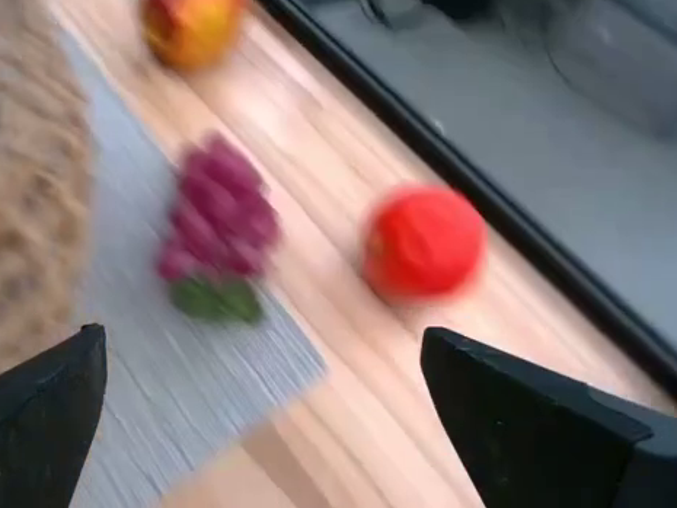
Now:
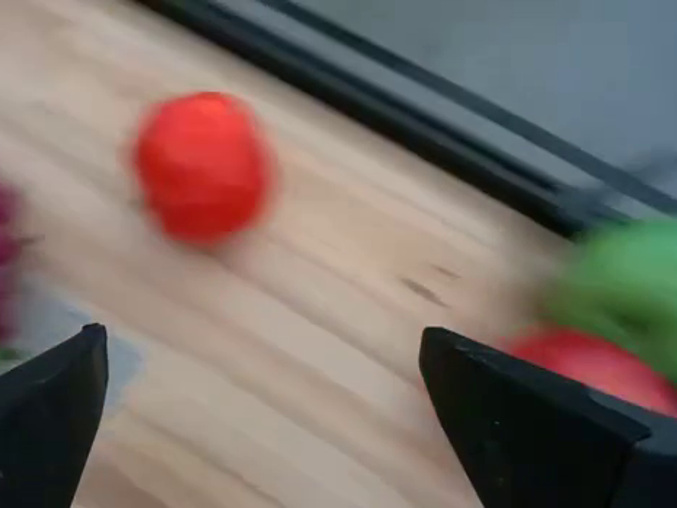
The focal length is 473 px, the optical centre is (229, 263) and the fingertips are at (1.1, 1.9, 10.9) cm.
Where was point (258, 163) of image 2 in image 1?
[476, 255]
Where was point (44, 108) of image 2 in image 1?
[293, 162]
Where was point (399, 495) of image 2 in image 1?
out of view
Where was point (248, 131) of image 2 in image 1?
[475, 230]
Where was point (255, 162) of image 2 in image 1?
[475, 253]
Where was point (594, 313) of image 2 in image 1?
out of view
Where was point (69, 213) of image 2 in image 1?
[305, 251]
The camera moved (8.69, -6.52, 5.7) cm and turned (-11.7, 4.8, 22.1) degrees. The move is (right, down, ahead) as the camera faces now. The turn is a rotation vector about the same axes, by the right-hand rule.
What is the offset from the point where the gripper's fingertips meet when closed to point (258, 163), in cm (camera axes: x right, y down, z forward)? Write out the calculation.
Match in image 1: (476, 255)
Lens distortion: small
With the camera's turn undone = (476, 255) rotated by (11.7, -4.8, -22.1) degrees = (398, 75)
Parallax in x = 398 − 258 = 140 px
Pixels from centre = 398 − 229 = 169 px
Depth = (focal length × move right − pixels from centre × move ahead) ÷ parallax = (473 × 8.69 − 169 × 5.7) ÷ 140 = (4110.37 − 963.3) ÷ 140 = 3147.07 ÷ 140 = 22.5 cm
Right of the camera = (x − centre x) × depth ÷ focal length = (258 − 229) × 22.5 ÷ 473 = 1.4 cm
Down from the camera = (y − centre y) × depth ÷ focal length = (163 − 263) × 22.5 ÷ 473 = -4.8 cm
Offset = (right, down, depth) − fingertips = (1.4, -4.8, 22.5) − (1.1, 1.9, 10.9) = (0.3, -6.7, 11.6) cm
Would the fingertips close on that exact spot? no
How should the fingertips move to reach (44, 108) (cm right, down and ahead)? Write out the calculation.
Match in image 1: (293, 162)
Lens distortion: small
With the camera's turn undone = (293, 162) rotated by (11.7, -4.8, -22.1) degrees = (192, 47)
Parallax in x = 192 − 44 = 148 px
Pixels from centre = 192 − 229 = -37 px
Depth = (focal length × move right − pixels from centre × move ahead) ÷ parallax = (473 × 8.69 − (-37) × 5.7) ÷ 148 = (4110.37 − (-210.9)) ÷ 148 = 4321.27 ÷ 148 = 29.2 cm
Right of the camera = (x − centre x) × depth ÷ focal length = (44 − 229) × 29.2 ÷ 473 = -11.4 cm
Down from the camera = (y − centre y) × depth ÷ focal length = (108 − 263) × 29.2 ÷ 473 = -9.6 cm
Offset = (right, down, depth) − fingertips = (-11.4, -9.6, 29.2) − (1.1, 1.9, 10.9) = (-12.5, -11.5, 18.3) cm
Would the fingertips close on that exact spot? no
